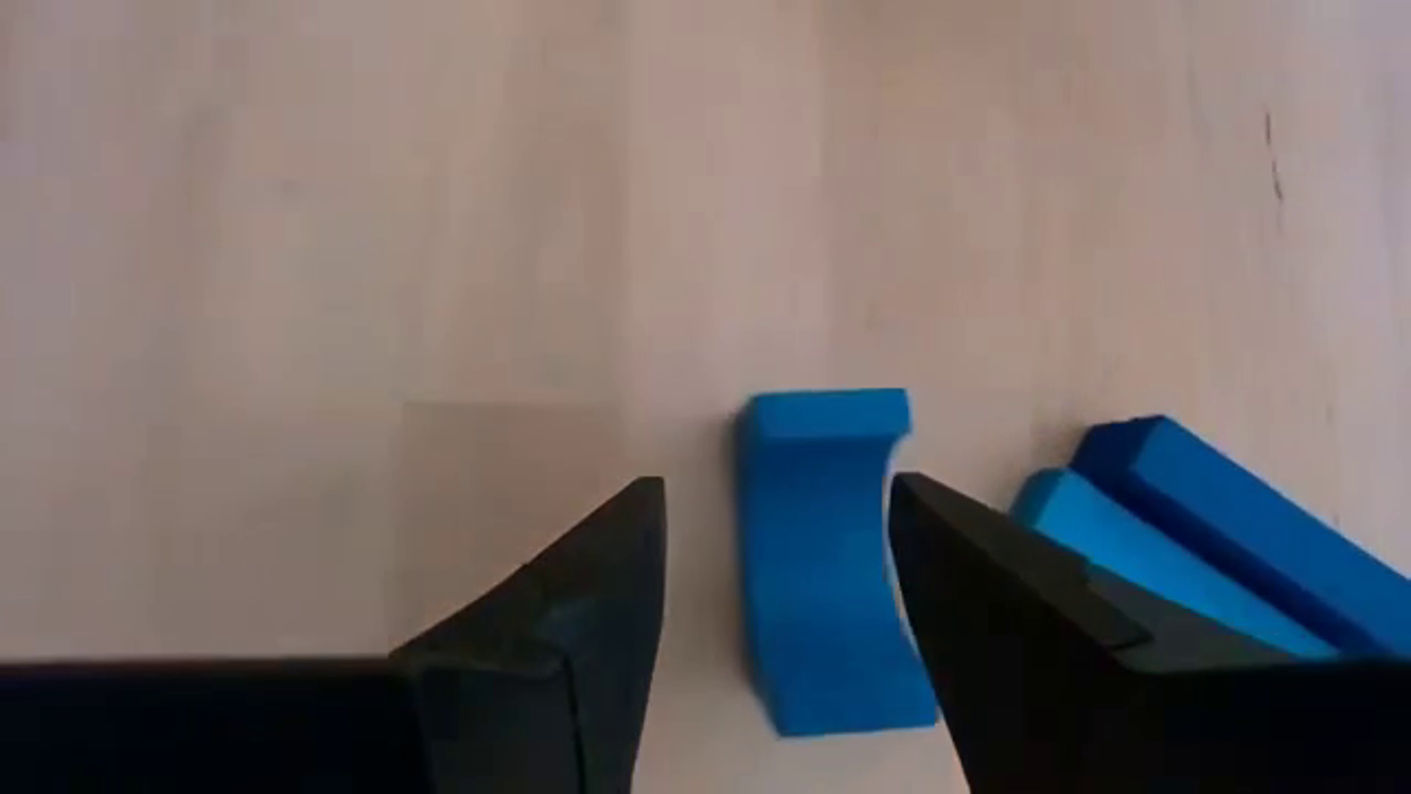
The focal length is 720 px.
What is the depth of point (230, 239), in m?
0.157
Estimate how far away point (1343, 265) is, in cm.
17.7
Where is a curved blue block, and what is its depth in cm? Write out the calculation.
Pixel: (841, 673)
Edges: (816, 394), (846, 730)
Size in the image = sqrt((846 - 816)^2 + (730 - 394)^2) = 337 px
Physical size: about 6.7 cm
Depth = focal length * physical size / size in the image = 720 * 6.7 / 337 = 14.3 cm
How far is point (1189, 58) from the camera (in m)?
0.183
